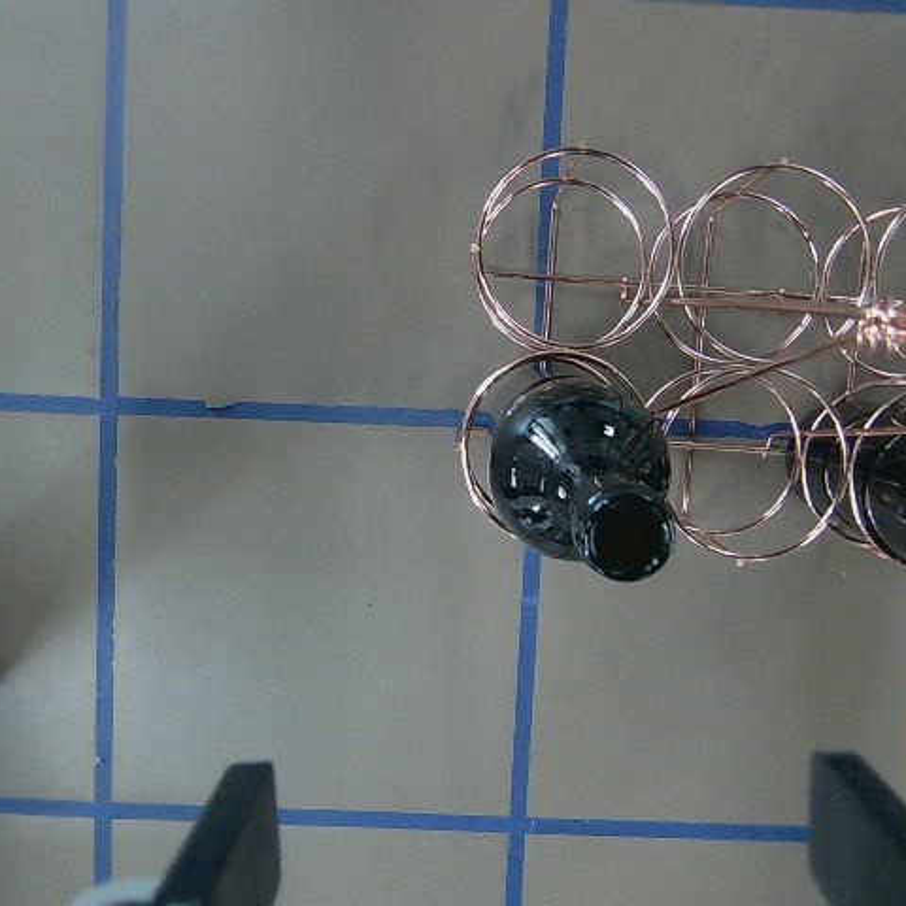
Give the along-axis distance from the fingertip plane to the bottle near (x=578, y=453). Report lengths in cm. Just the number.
16.8

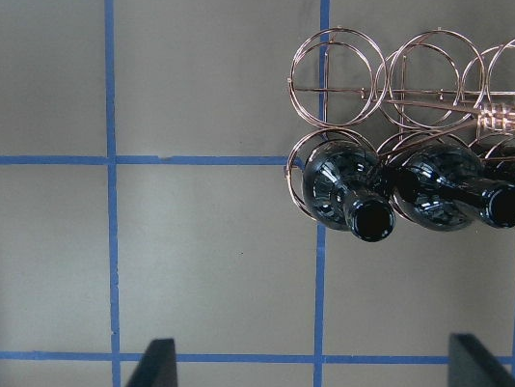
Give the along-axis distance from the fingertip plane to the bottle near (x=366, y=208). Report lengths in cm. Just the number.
11.0

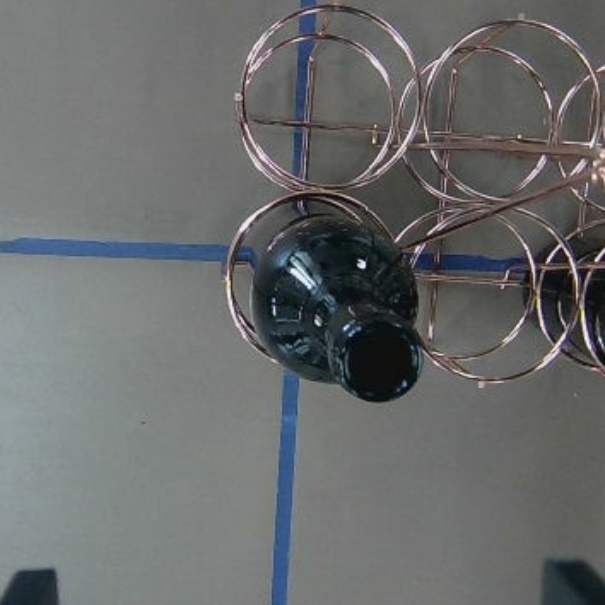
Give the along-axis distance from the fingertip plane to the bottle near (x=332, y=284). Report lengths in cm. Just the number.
16.5

